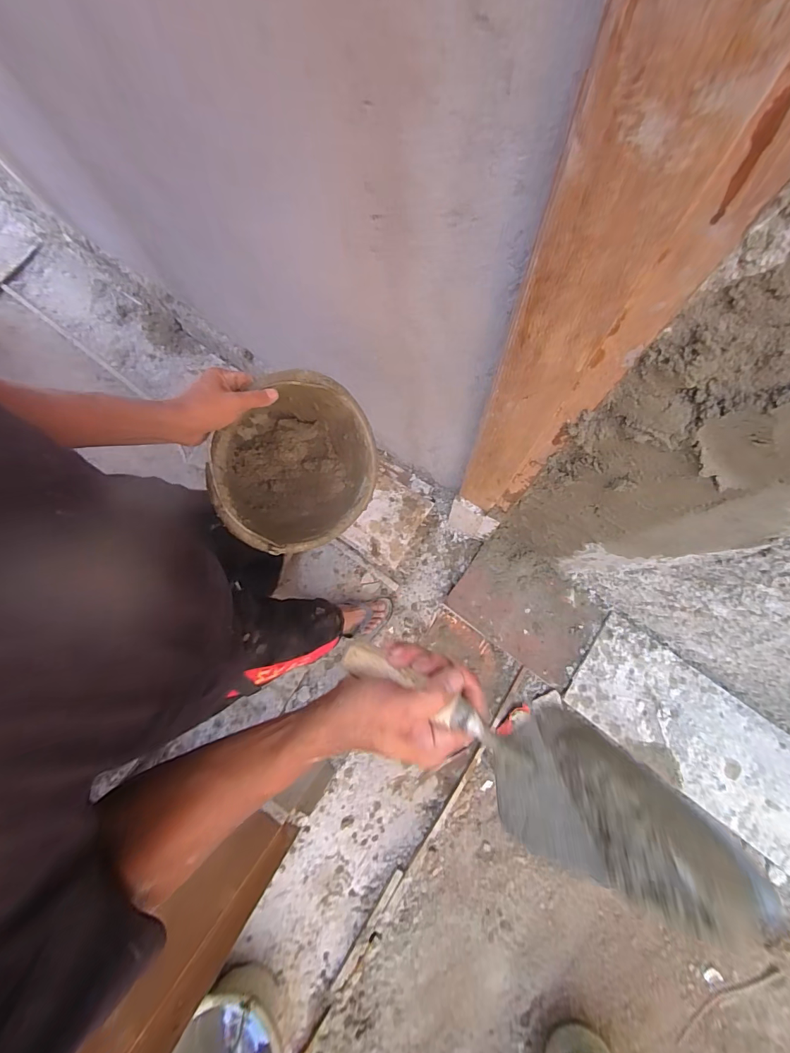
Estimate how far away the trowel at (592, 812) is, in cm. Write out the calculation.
Endpoints: (366, 644), (754, 944)
True size ≈ 35.9 cm
Apparent size = √((754 - 366)² + (944 - 644)²) = 490 px
Focal length ≈ 400 px
Depth = focal length · true size / apparent size = 400 · 35.9 / 490 = 29.3 cm
